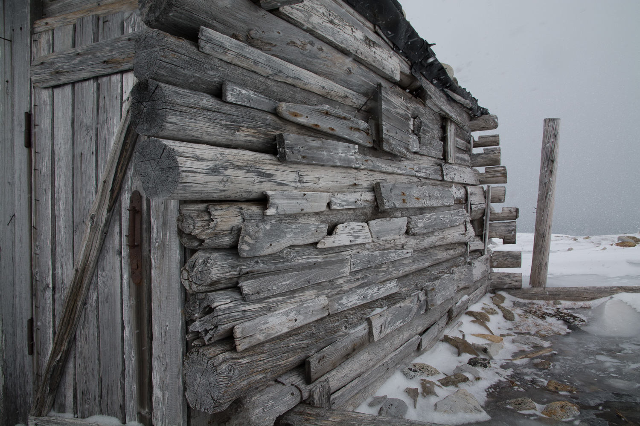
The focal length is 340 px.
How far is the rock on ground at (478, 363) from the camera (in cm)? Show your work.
Opposite edges: (468, 360), (490, 363)
True size ~ 21.8 cm
Size in pixels = sqrt((490 - 468)**2 + (363 - 360)**2) = 22 px
Depth = focal length * true size / size in pixels = 340 * 21.8 / 22 = 336.9 cm
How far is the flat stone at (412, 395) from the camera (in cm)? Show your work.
Opposite edges: (405, 388), (416, 408)
True size ~ 18.1 cm
Size in pixels = sqrt((416 - 405)**2 + (408 - 388)**2) = 23 px
Depth = focal length * true size / size in pixels = 340 * 18.1 / 23 = 267.6 cm
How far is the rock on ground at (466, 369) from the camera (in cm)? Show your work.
Opposite edges: (453, 370), (480, 377)
True size ~ 26.4 cm
Size in pixels = sqrt((480 - 453)**2 + (377 - 370)**2) = 28 px
Depth = focal length * true size / size in pixels = 340 * 26.4 / 28 = 320.6 cm
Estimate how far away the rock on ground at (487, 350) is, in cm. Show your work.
Opposite edges: (472, 346), (502, 345)
True size ~ 32.6 cm
Size in pixels = sqrt((502 - 472)**2 + (346 - 345)**2) = 30 px
Depth = focal length * true size / size in pixels = 340 * 32.6 / 30 = 369.5 cm
